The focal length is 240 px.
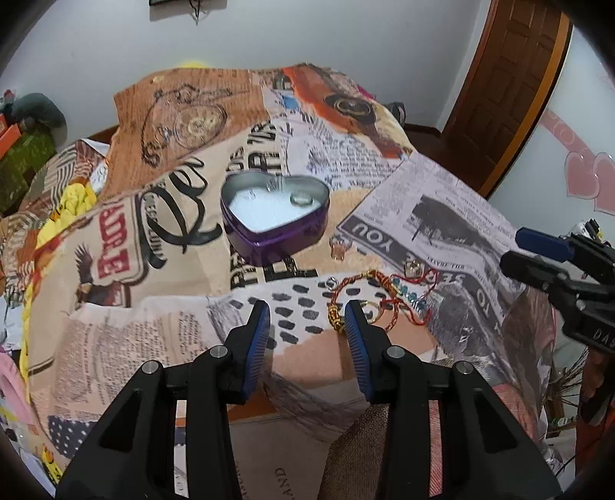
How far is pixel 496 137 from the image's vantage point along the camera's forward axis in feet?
4.04

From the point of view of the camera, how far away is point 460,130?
1.56 metres

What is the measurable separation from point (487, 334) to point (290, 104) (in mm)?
597

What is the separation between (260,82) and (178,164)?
0.42 m

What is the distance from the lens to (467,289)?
6.42 inches

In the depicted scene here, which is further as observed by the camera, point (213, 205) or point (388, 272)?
point (213, 205)

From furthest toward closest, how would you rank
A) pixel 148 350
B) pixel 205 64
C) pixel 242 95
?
pixel 205 64, pixel 242 95, pixel 148 350

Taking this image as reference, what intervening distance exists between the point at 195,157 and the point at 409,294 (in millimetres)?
322

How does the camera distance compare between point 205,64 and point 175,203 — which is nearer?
point 175,203

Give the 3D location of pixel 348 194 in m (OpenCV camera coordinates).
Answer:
(0.046, -0.060, 0.260)

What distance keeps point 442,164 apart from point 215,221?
6.242 feet

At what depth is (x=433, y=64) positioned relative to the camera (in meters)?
1.24

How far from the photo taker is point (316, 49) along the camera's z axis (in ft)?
3.42

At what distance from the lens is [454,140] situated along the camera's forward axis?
5.449ft

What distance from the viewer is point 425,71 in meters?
1.29

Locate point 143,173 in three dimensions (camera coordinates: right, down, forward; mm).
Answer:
(-341, -154, 387)

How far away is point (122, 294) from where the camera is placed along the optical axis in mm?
161

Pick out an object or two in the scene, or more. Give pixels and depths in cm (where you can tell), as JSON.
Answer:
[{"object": "purple heart-shaped tin", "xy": [275, 215], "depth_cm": 20.1}, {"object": "small ring", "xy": [339, 245]}, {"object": "wooden door", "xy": [511, 88]}]
